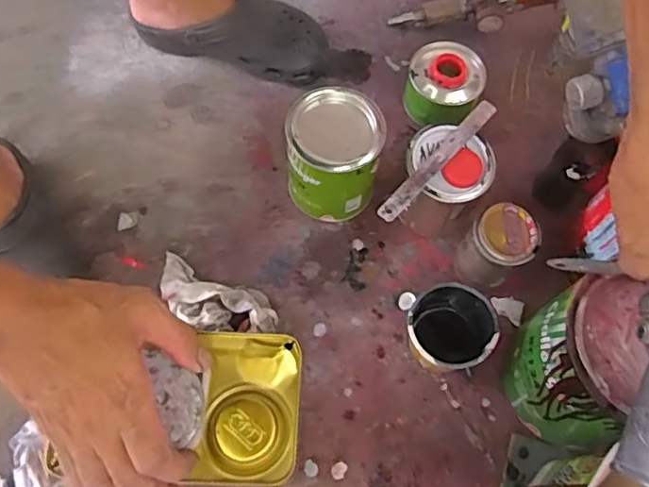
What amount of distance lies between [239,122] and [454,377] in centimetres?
43.0

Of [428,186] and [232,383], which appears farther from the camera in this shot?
[428,186]

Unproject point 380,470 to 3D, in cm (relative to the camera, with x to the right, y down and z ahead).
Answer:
(6.3, 25.2, 65.8)

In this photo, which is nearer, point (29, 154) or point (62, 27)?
point (29, 154)

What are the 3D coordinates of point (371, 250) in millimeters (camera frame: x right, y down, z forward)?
(59, 9, 742)

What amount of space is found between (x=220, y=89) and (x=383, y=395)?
460 mm

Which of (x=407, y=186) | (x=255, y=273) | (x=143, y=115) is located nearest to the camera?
(x=407, y=186)

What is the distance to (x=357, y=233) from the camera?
75.0 cm

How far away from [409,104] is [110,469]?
0.595 metres

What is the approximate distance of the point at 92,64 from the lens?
828 millimetres

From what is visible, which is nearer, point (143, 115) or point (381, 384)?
point (381, 384)

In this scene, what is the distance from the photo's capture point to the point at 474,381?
695 millimetres

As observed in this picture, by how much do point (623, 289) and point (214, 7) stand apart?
1.921 feet

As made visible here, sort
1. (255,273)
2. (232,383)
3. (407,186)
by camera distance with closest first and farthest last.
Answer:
(232,383) < (407,186) < (255,273)

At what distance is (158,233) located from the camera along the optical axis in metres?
0.743

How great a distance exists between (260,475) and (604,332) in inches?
13.07

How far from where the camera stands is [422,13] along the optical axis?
0.860 m

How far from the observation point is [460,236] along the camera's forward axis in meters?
0.745

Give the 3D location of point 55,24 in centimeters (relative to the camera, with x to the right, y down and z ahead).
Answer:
(-37.8, -30.9, 85.9)

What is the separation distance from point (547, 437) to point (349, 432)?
0.220 metres

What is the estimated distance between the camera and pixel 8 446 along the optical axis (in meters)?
0.642

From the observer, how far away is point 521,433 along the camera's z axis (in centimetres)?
67.3

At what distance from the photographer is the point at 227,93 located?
816 millimetres
